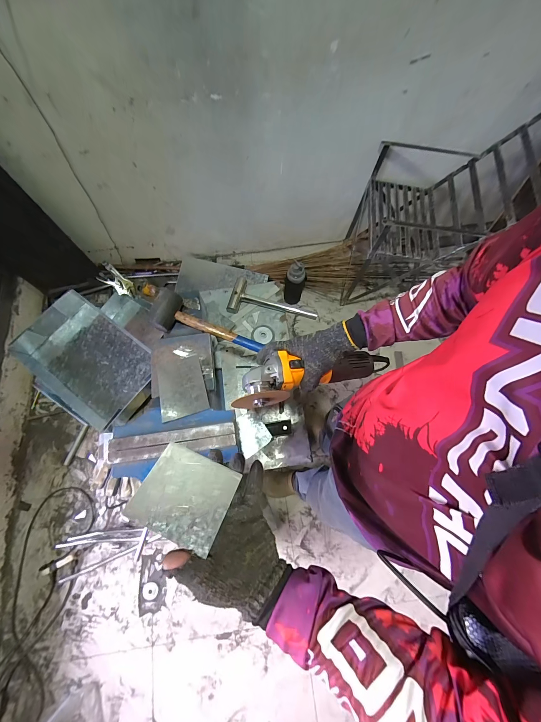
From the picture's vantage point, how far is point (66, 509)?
1207 mm

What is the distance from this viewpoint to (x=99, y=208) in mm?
1212

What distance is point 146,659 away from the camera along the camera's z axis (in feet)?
3.520

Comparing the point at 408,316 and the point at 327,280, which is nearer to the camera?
the point at 408,316

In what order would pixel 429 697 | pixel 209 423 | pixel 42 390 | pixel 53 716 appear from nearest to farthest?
pixel 429 697 < pixel 209 423 < pixel 42 390 < pixel 53 716

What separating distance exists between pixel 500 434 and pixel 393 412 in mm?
125

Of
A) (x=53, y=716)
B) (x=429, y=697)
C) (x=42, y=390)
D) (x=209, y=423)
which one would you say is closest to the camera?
(x=429, y=697)

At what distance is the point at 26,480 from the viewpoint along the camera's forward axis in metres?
1.233

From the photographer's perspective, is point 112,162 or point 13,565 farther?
point 13,565

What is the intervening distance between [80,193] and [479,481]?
60.50 inches

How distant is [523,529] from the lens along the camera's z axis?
0.547 feet

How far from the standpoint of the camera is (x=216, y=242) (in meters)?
1.544

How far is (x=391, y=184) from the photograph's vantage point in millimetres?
1179

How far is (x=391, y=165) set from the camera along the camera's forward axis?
1.111 metres

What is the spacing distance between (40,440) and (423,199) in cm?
205.6

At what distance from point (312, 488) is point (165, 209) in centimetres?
135.8

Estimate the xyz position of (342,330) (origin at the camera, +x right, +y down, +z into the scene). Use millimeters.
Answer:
(122, -52, 459)

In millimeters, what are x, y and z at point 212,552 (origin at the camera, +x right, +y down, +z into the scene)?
(-67, 222, 316)

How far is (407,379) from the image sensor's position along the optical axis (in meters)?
0.341

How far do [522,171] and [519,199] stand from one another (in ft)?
0.385

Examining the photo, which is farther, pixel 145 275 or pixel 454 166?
pixel 145 275

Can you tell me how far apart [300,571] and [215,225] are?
1564 millimetres

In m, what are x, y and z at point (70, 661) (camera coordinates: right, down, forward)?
(-0.767, 1.152, 1.047)
